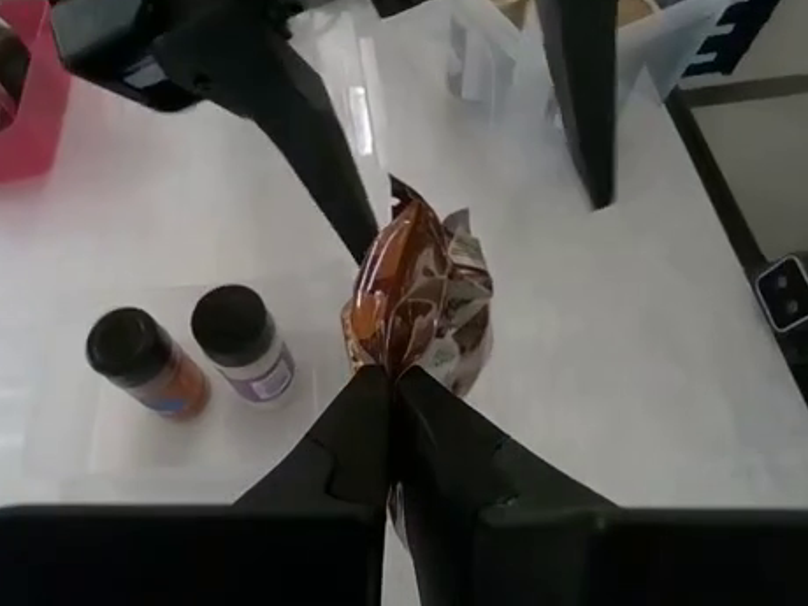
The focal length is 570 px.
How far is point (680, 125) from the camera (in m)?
0.496
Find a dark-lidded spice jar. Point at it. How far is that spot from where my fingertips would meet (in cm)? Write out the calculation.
Where the fingertips would meet: pixel (393, 394), depth ~ 11.0 cm
Dark-lidded spice jar: pixel (241, 343), depth ~ 32.0 cm
Forward = object depth - fingertip depth = 32.0 - 11.0 = 21.0 cm
Right of the fingertips ~ -6.6 cm
Down from the fingertips ~ 0.8 cm
Straight-line distance = sqrt(forward**2 + right**2 + down**2) = sqrt(21.0**2 + (-6.6)**2 + 0.8**2) = 22.0 cm
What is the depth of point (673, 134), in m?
0.492
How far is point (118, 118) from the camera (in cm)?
56.8
